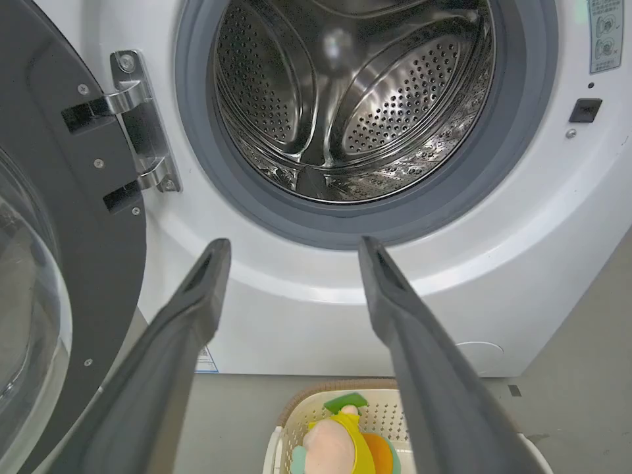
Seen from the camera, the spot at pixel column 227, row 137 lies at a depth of 35.9 centimetres.
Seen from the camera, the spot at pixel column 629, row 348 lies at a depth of 62.9 centimetres.
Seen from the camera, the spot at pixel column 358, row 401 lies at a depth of 45.3 centimetres.
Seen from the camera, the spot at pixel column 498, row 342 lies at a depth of 49.6 centimetres.
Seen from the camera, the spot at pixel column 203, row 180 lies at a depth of 34.8 centimetres.
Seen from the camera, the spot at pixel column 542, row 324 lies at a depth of 46.7 centimetres.
